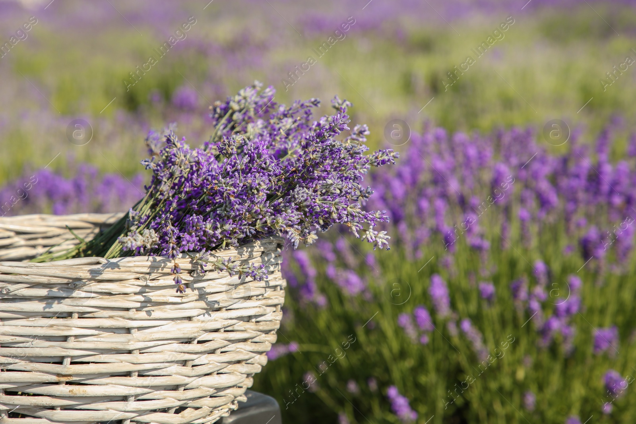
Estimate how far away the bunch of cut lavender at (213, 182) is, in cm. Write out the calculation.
Edge pixels: (63, 253), (385, 233)
Actual span ≈ 33.2 cm
Apparent span = √((385 - 63)² + (253 - 233)²) = 323 px
Focal length ≈ 2830 px
Depth = focal length × actual span / apparent span = 2830 × 33.2 / 323 = 290.9 cm
